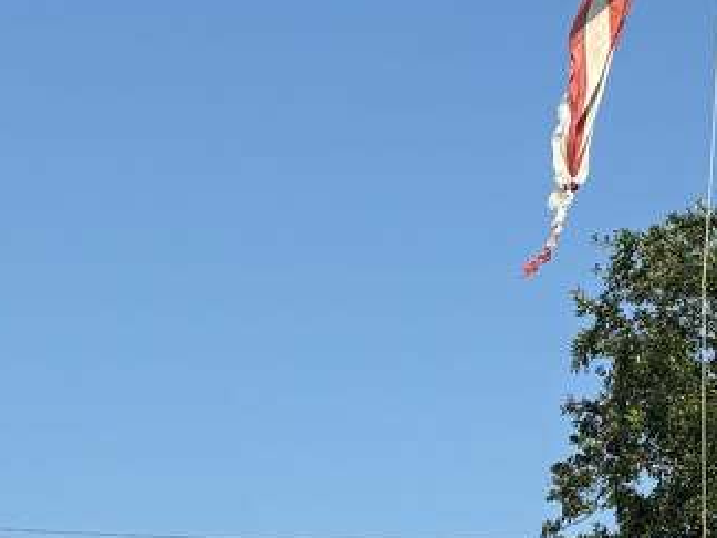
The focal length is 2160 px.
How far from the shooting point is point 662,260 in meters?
28.2

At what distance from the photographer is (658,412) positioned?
25.8 m

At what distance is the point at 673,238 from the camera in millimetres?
28420

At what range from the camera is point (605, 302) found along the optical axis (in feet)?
95.8

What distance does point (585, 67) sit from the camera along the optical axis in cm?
1394

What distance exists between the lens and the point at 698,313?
89.9 feet

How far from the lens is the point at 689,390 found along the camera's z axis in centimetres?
2528

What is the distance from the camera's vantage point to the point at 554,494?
29.6 meters

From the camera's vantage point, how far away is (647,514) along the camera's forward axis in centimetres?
2565
